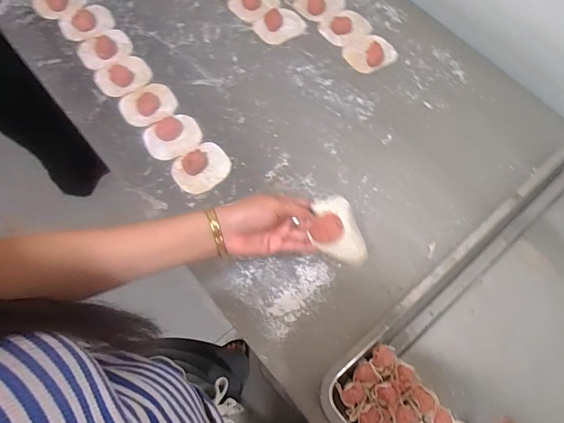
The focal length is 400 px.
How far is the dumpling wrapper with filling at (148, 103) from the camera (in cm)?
64.7
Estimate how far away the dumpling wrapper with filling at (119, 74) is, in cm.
66.3
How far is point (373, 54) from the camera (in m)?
0.684
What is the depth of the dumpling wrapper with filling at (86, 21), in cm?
70.5
